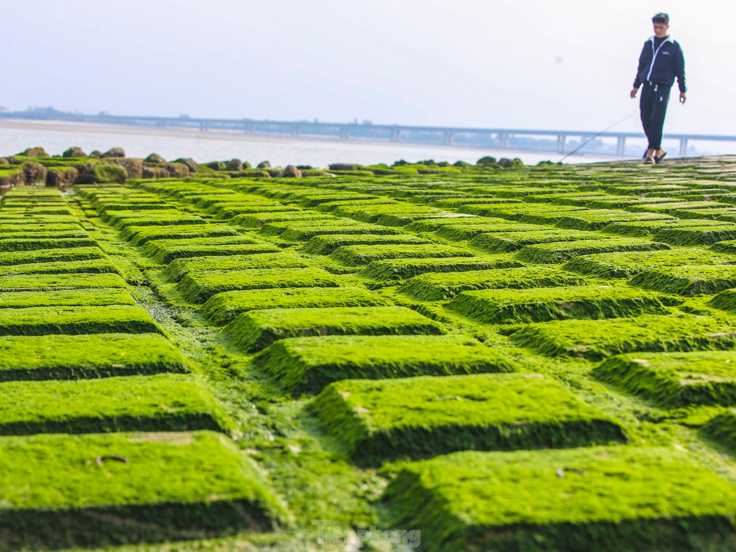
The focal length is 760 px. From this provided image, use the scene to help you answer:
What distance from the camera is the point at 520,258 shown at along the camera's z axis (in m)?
6.46

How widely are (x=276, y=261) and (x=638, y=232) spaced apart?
11.7 feet

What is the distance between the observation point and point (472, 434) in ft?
9.08

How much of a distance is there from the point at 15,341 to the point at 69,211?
6.93 m

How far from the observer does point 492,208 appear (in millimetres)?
9496

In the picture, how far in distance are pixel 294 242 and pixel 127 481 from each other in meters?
5.39

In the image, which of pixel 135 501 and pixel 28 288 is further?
pixel 28 288

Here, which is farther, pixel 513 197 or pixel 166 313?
pixel 513 197

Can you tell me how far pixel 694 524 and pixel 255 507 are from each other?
50.2 inches

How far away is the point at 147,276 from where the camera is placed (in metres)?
6.16

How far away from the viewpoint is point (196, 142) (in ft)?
200

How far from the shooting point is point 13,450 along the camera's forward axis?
2.50 m

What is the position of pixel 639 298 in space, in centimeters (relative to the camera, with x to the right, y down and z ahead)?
(167, 14, 470)

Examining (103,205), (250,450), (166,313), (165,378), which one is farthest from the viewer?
(103,205)

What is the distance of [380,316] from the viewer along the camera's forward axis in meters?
4.29

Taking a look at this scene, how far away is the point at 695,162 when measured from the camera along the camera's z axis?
17831 millimetres

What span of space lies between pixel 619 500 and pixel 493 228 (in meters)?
5.54

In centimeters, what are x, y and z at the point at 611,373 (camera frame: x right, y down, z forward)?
(113, 45, 353)

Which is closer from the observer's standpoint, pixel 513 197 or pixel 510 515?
pixel 510 515

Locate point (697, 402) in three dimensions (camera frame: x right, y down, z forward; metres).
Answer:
(1.36, 0.52, 3.16)

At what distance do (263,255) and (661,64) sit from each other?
1229 centimetres

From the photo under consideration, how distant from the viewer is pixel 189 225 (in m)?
8.61

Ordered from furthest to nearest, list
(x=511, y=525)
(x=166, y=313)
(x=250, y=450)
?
(x=166, y=313)
(x=250, y=450)
(x=511, y=525)
